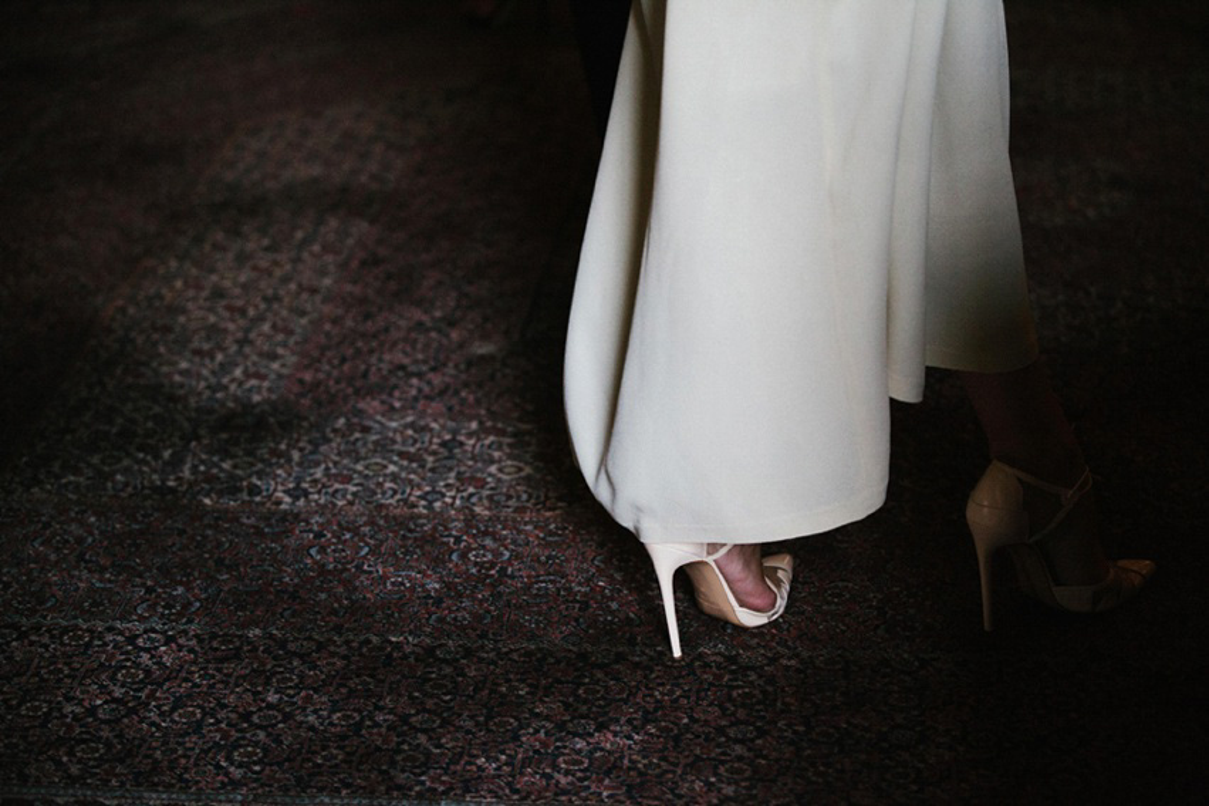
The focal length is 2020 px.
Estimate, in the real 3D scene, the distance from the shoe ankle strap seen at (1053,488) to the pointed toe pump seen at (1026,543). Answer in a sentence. From the shoe ankle strap seen at (1053,488) to the pointed toe pump seen at (1026,543) it is 0.08 m.
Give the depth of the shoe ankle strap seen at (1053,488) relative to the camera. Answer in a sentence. The camera sees the shoe ankle strap seen at (1053,488) at a depth of 2.09 m.
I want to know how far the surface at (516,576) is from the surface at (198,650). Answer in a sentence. The segment joining the surface at (516,576) and the surface at (198,650) has a length of 0.37 m.
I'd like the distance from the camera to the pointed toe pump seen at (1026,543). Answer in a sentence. The pointed toe pump seen at (1026,543) sits 2.14 m from the camera.
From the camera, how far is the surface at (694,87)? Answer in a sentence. From where the picture was taken, the surface at (694,87) is about 1.83 m away.
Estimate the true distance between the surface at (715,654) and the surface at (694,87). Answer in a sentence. As the crow flies, the surface at (715,654) to the surface at (694,87) is 0.65 m.
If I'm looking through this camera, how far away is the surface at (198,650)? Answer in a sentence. The surface at (198,650) is at a depth of 2.21 m.
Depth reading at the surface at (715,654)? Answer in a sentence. The photo places the surface at (715,654) at a depth of 2.16 m.
